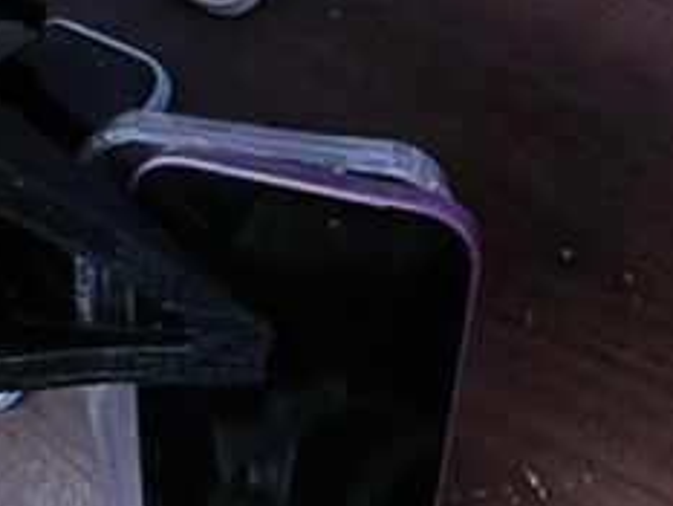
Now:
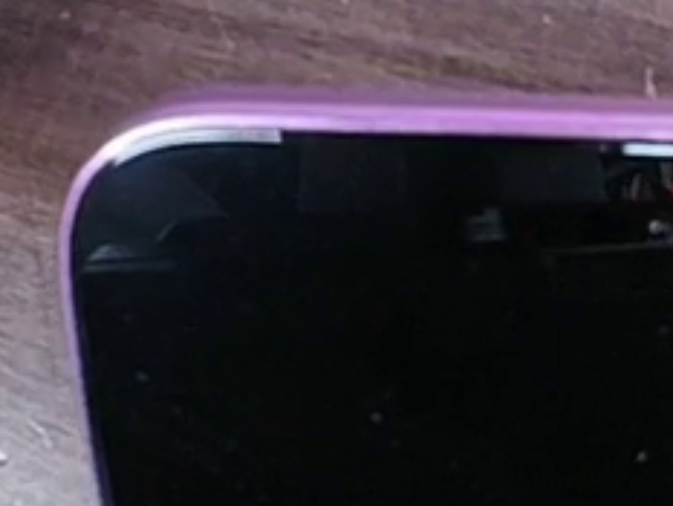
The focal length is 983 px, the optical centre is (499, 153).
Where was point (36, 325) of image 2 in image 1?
hidden
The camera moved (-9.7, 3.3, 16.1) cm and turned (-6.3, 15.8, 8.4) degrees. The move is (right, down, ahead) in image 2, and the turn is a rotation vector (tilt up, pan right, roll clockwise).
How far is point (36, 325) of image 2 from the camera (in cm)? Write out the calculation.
In image 1: hidden, so can't triangulate
Depth: about 13.8 cm
